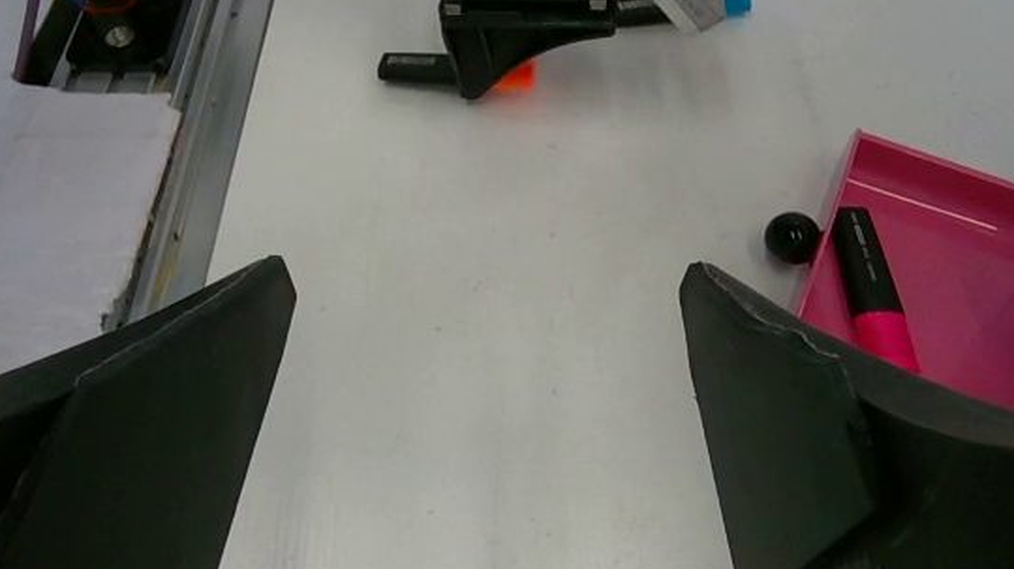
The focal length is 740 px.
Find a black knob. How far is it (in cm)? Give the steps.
Pixel: (793, 235)
Edges: (767, 227), (816, 247)
Size in pixels = √((816 − 767)² + (247 − 227)²) = 53 px
Actual size ≈ 2.8 cm
Distance from the camera = focal length × actual size / size in pixels = 740 × 2.8 / 53 = 39.1 cm
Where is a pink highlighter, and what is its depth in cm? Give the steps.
Pixel: (874, 299)
Edges: (848, 299), (895, 286)
Size in pixels = √((895 − 848)² + (299 − 286)²) = 49 px
Actual size ≈ 2.6 cm
Distance from the camera = focal length × actual size / size in pixels = 740 × 2.6 / 49 = 39.3 cm
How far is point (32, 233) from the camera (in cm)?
43.0
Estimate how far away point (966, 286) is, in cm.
42.3
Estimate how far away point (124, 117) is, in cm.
48.2
